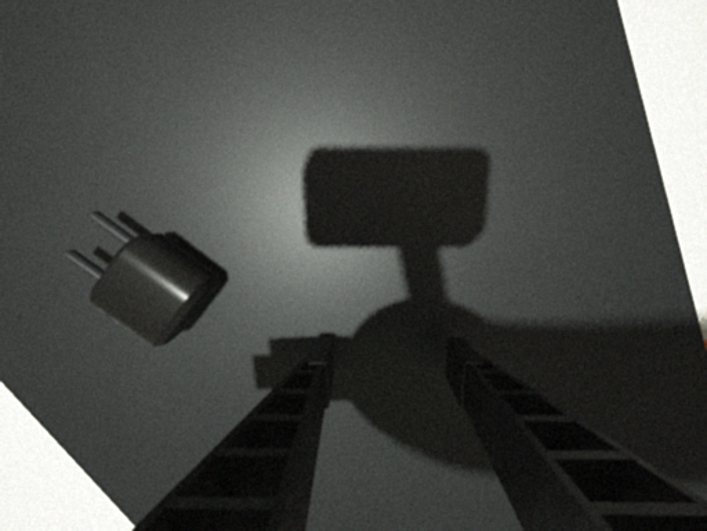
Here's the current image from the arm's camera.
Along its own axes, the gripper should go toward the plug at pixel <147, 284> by 88 millimetres to the left and 39 millimetres up.
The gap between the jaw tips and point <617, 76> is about 143 millimetres.
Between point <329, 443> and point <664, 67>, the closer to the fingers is point <329, 443>.
